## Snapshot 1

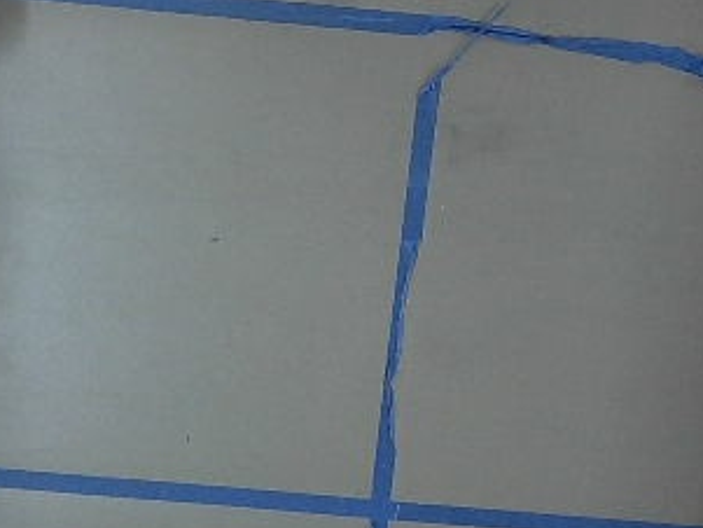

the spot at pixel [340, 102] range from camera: 49.4 centimetres
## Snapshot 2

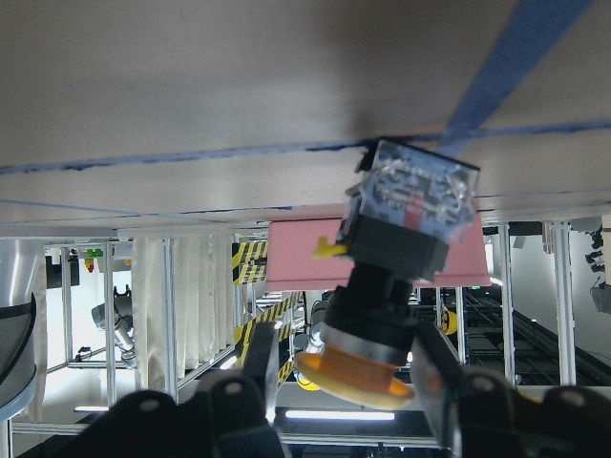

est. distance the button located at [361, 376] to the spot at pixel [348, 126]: 7.5 centimetres
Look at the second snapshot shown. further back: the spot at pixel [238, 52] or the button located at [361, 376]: the button located at [361, 376]
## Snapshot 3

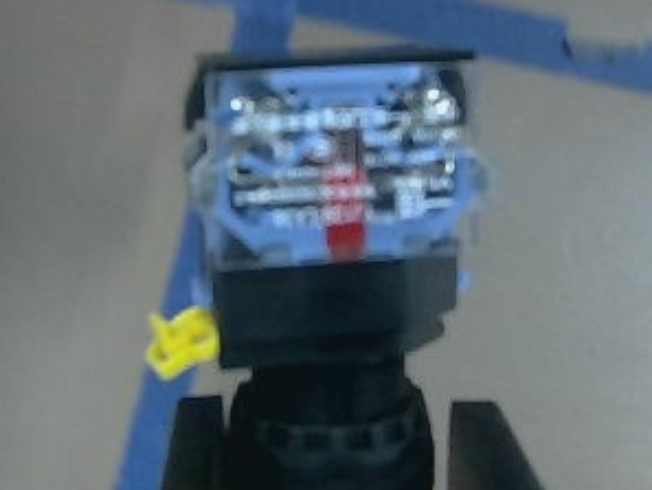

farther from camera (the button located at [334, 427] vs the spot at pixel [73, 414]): the spot at pixel [73, 414]
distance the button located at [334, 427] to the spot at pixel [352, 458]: 0.4 centimetres
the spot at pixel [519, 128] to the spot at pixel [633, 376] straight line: 6.4 centimetres
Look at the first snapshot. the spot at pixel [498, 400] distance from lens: 53.0 centimetres
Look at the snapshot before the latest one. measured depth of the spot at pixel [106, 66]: 7.4 centimetres
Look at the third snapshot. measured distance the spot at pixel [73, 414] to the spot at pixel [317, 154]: 9.8 centimetres
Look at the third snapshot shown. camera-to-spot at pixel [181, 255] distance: 18.8 centimetres
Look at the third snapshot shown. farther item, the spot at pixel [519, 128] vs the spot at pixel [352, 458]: the spot at pixel [519, 128]
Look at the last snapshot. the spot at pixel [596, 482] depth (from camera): 23.1 centimetres
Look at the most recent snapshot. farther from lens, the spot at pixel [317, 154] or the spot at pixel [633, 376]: the spot at pixel [633, 376]
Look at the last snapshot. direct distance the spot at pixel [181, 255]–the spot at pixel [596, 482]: 10.8 centimetres
